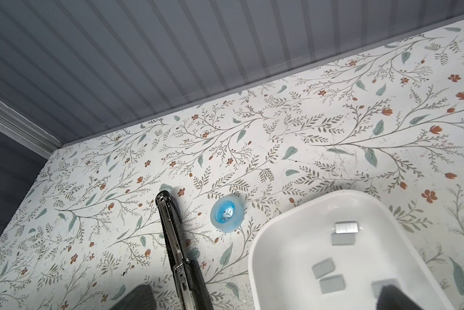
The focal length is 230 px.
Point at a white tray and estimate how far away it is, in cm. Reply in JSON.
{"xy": [288, 244], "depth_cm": 30.4}
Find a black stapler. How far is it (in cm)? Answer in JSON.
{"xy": [181, 268], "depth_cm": 32.9}
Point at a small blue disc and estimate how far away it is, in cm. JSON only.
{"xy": [227, 213], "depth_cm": 37.8}
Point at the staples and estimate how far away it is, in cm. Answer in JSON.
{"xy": [332, 284], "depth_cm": 27.5}
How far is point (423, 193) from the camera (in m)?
0.302
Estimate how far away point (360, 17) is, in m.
0.477
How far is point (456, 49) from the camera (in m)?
0.409
